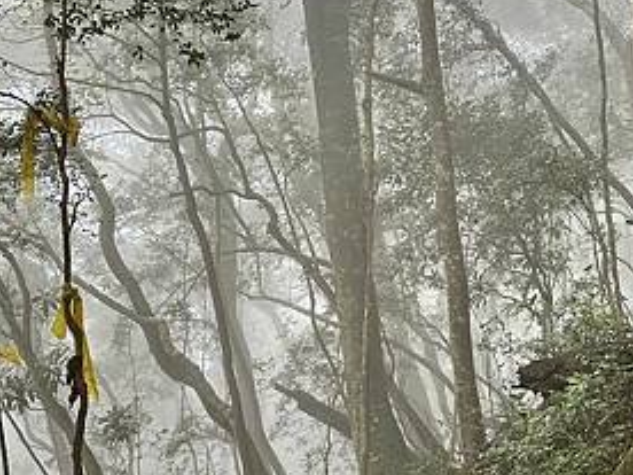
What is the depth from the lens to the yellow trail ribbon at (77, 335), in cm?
310.5
